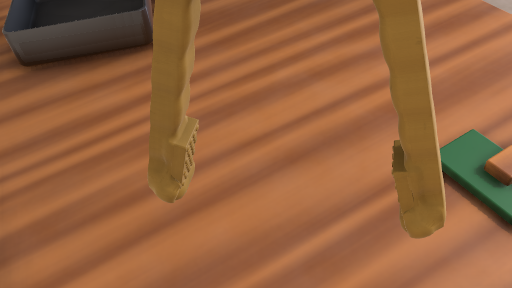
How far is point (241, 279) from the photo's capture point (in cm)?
32.0

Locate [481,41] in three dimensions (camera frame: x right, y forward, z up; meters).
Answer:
(0.232, 0.485, 0.106)

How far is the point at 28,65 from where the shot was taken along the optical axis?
1.677 ft

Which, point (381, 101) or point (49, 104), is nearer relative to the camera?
point (381, 101)

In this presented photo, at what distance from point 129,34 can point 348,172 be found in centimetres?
28.6

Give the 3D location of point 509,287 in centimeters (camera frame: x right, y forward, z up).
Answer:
(16.3, 30.2, -9.2)

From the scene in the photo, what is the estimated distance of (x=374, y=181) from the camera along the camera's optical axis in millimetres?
369

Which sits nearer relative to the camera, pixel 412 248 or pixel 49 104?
pixel 412 248

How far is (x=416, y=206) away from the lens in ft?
0.616

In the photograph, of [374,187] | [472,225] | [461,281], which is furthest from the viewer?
[374,187]

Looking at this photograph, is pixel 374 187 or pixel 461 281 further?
pixel 374 187

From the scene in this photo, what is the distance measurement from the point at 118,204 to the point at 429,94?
285mm

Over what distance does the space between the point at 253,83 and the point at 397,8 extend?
33.8 cm

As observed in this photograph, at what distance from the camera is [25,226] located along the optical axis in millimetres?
365

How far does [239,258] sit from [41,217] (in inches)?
6.44

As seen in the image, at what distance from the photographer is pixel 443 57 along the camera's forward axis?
18.55 inches

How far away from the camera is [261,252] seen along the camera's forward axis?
33.3 centimetres

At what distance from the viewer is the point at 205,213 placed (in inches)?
14.19

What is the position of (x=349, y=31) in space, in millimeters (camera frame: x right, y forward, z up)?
(103, 516, 123)

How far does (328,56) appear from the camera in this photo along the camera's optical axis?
19.17 inches

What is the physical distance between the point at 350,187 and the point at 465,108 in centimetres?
14.0

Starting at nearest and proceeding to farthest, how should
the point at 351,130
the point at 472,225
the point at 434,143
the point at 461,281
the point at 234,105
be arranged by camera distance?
the point at 434,143 < the point at 461,281 < the point at 472,225 < the point at 351,130 < the point at 234,105

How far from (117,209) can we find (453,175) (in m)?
0.262
